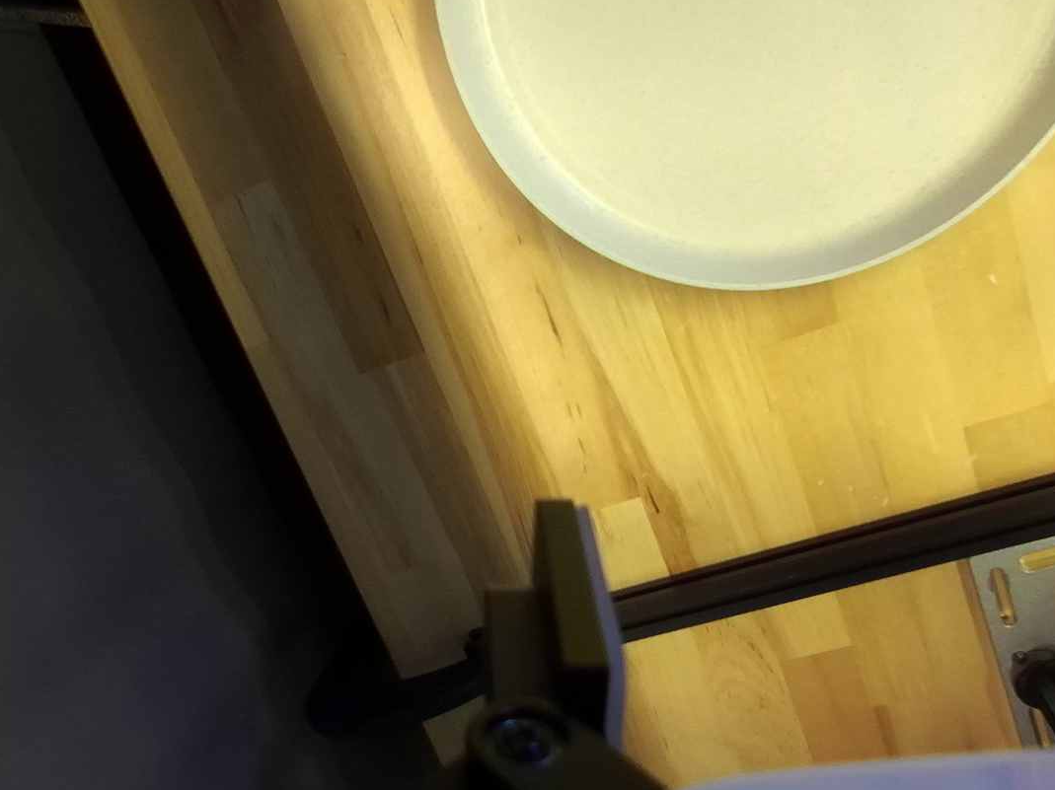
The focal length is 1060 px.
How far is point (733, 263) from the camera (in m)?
0.440
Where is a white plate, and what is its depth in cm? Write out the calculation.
Pixel: (768, 128)
Edge pixels: (483, 139), (1048, 139)
Size in pixels = 1048 - 483 = 565 px
Real size ~ 21.4 cm
Depth = focal length * real size / size in pixels = 1060 * 21.4 / 565 = 40.1 cm
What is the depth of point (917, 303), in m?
0.436
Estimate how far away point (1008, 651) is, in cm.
48.7
